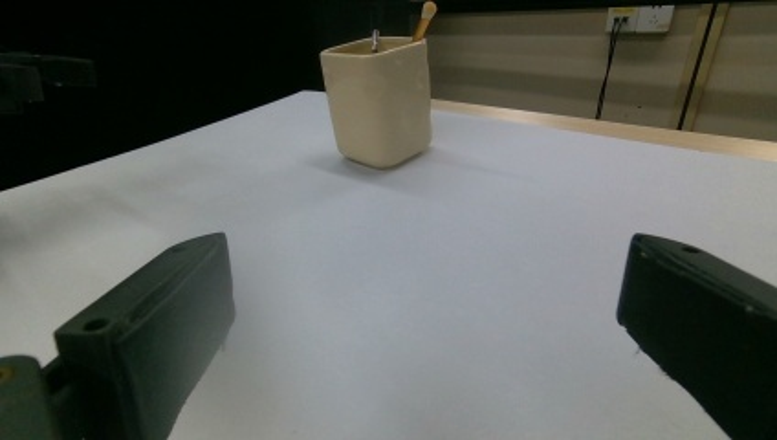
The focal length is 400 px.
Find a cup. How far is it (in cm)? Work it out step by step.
Location: (378, 99)
Opposite edges: (373, 51), (384, 168)
Apparent size = sqrt((384 - 373)**2 + (168 - 51)**2) = 118 px
True size ~ 10.6 cm
Distance = focal length * true size / apparent size = 400 * 10.6 / 118 = 35.9 cm
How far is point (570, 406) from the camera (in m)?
0.173
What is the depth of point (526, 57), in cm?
142.4
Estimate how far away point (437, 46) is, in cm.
162.2
